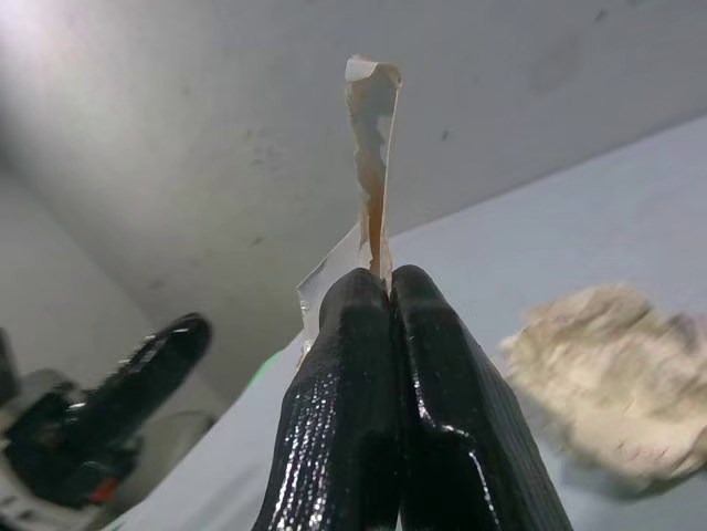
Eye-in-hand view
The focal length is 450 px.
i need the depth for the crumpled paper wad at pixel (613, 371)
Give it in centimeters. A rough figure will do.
Close to 24 cm.

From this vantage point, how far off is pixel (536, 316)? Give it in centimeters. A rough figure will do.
Somewhere near 30 cm.

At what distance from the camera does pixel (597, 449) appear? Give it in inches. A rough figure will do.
Depth: 8 in.

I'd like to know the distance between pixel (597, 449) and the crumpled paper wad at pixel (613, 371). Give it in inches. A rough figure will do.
The distance is about 2 in.

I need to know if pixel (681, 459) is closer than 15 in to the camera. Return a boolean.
True

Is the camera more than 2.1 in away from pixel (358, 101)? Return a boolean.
True

